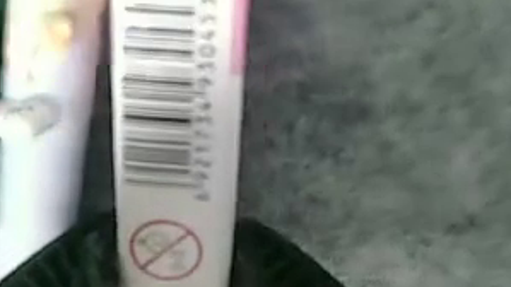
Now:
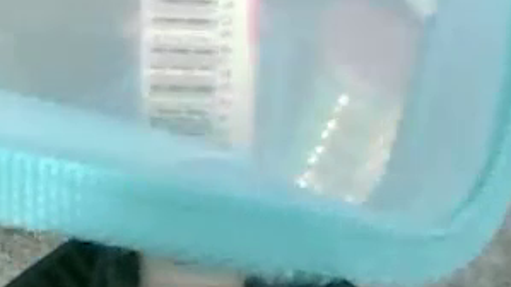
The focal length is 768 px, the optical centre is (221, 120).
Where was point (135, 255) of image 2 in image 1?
on the gripper
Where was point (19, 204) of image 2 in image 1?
moved
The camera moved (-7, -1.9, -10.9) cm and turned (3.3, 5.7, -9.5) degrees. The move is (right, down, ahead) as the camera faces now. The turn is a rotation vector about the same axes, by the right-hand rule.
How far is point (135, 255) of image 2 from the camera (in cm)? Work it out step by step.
In image 1: it moves with the camera, so can't triangulate
Depth by eye ≈ 11.6 cm
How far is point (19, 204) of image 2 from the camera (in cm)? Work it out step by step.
In image 1: it moved, so can't triangulate
Depth by eye ≈ 9.8 cm
